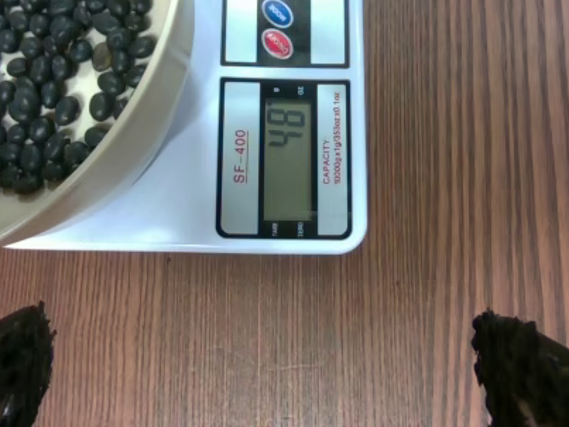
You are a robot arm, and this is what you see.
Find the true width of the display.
0.8 inches
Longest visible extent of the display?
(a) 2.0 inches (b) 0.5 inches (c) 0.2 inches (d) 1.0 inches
a
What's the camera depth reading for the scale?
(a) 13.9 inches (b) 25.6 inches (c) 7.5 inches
c
